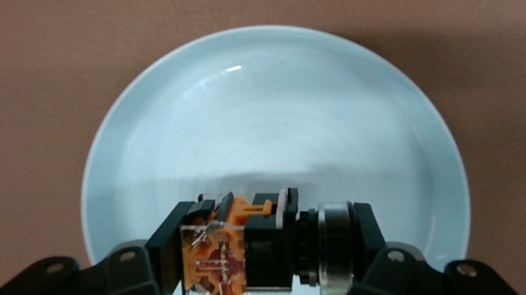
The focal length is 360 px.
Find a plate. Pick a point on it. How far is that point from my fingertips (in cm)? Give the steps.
Where the fingertips would meet: at (273, 230), depth ~ 16.4 cm
Plate: at (258, 108), depth ~ 17.8 cm
Forward = object depth - fingertip depth = 17.8 - 16.4 = 1.4 cm
Right of the fingertips ~ -0.8 cm
Down from the fingertips ~ -5.5 cm
Total distance = sqrt(forward**2 + right**2 + down**2) = sqrt(1.4**2 + (-0.8)**2 + (-5.5)**2) = 5.7 cm
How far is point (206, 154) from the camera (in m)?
0.182
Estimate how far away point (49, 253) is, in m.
0.197
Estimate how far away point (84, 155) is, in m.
0.189
